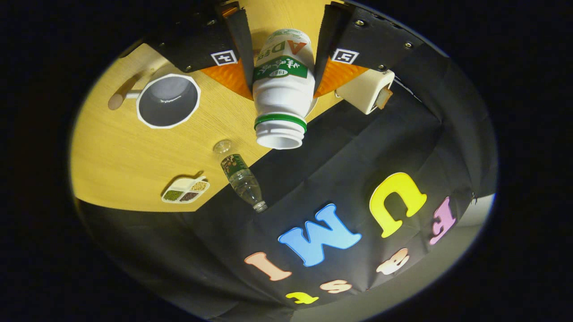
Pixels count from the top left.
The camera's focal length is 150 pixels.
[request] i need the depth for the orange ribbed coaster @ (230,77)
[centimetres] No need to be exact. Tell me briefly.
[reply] I'd estimate 9 cm.
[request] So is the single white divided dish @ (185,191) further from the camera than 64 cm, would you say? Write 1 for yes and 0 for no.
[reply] 0
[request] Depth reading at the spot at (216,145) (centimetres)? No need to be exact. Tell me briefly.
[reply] Roughly 38 cm.
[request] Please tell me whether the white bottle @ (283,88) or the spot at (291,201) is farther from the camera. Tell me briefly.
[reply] My answer is the spot at (291,201).
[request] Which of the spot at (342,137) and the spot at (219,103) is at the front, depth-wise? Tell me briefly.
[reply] Closer: the spot at (219,103)
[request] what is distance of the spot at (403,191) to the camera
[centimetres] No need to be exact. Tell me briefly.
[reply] Approximately 47 cm.
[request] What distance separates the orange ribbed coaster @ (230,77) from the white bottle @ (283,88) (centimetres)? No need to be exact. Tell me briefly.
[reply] Approximately 4 cm.
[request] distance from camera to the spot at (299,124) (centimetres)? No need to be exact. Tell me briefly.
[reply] About 10 cm.
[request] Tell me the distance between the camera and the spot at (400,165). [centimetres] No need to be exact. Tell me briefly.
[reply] It's roughly 50 cm from the lens.
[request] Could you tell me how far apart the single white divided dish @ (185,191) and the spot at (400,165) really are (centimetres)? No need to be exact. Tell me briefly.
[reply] My estimate is 91 cm.
